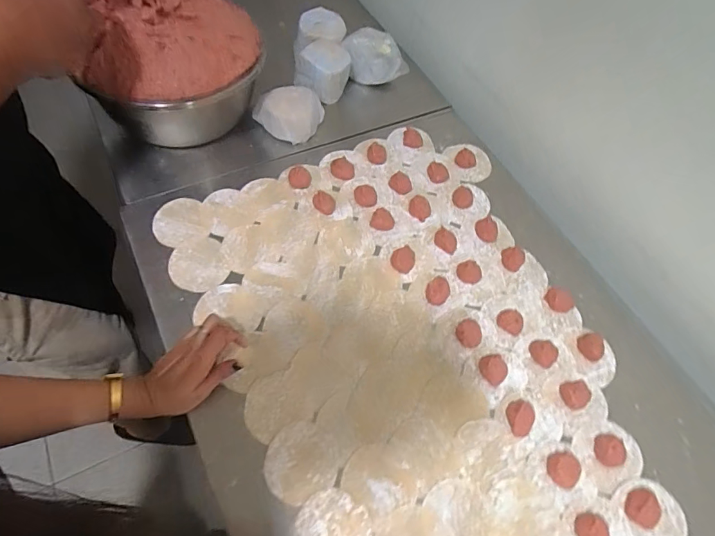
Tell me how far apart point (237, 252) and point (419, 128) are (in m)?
0.393

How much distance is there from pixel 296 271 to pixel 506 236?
0.324m

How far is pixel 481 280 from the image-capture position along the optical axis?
637mm

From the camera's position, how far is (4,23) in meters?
0.415

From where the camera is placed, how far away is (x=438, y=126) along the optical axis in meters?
0.796

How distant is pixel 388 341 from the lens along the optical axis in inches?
22.54

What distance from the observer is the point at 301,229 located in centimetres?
64.1

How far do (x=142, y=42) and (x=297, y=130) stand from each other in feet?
0.809

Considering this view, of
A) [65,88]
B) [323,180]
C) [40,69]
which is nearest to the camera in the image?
[40,69]

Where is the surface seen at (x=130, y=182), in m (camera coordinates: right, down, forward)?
(-0.357, -0.135, 0.675)

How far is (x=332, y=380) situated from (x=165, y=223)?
0.327m

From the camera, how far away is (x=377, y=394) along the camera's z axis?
53.7 centimetres

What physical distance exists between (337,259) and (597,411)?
1.249 feet

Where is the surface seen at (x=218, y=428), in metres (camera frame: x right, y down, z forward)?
(-0.159, 0.184, 0.498)

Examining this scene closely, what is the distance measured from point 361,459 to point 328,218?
0.334 meters

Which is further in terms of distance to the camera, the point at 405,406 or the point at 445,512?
the point at 405,406

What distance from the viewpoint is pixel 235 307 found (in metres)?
0.571

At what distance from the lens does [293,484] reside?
47.8 cm

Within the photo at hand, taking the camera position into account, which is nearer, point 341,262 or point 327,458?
point 327,458

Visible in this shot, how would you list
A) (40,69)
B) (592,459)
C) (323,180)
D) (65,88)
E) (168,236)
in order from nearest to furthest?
(40,69), (592,459), (168,236), (323,180), (65,88)

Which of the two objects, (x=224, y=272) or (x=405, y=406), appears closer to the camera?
(x=405, y=406)

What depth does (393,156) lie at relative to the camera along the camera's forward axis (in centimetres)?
73.0

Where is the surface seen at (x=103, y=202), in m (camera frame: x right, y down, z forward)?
(-0.728, -0.187, 1.230)
